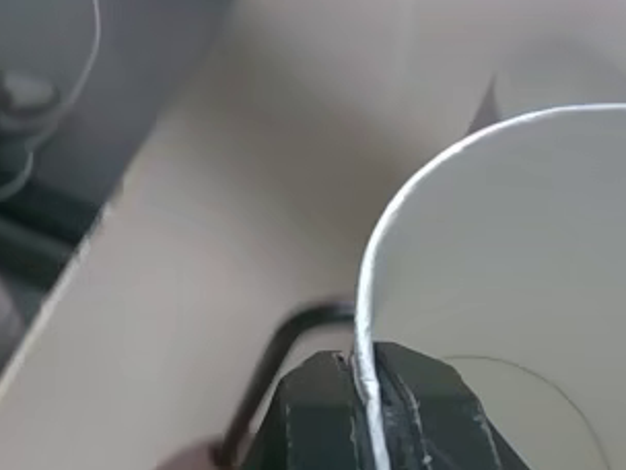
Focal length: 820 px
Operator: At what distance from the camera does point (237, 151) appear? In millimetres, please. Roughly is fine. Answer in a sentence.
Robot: From the viewpoint of this photo, point (237, 151) is 355 mm away.
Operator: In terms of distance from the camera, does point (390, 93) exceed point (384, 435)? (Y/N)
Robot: Y
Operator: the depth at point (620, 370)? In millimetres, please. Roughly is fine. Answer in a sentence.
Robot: The camera sees point (620, 370) at a depth of 133 mm.
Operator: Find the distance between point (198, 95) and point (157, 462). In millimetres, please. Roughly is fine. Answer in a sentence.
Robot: As the crow flies, point (198, 95) to point (157, 462) is 168 mm.
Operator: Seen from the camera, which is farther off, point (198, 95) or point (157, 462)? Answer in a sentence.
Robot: Between point (198, 95) and point (157, 462), the more distant from the lens is point (198, 95).
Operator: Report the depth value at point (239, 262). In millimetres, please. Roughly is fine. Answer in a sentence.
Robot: In this image, the depth of point (239, 262) is roughly 324 mm.
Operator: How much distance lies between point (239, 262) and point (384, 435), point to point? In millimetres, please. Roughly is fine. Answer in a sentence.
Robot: The Euclidean distance from point (239, 262) to point (384, 435) measures 255 mm.
